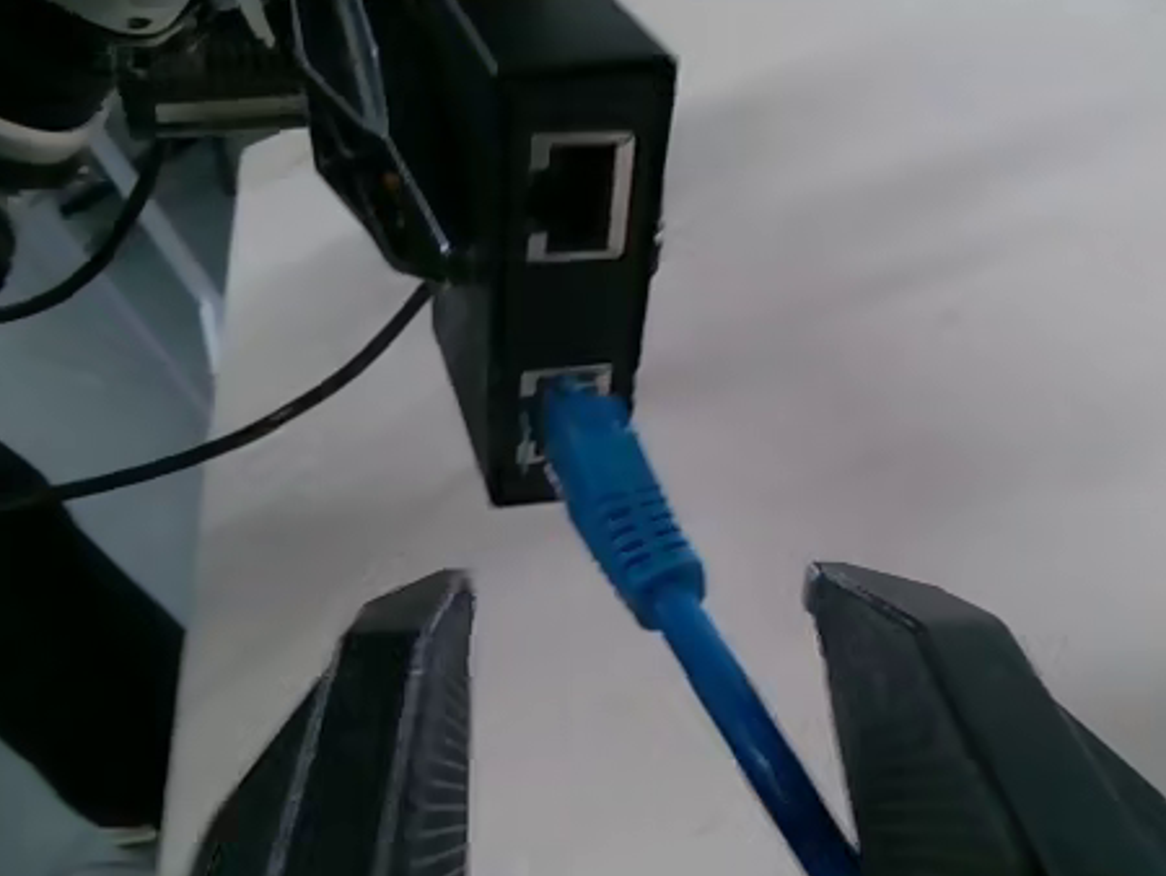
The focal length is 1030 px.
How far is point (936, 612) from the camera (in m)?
0.078
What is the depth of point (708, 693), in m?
0.102
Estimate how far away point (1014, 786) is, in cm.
6.3
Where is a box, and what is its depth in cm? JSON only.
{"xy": [548, 190], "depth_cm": 11.3}
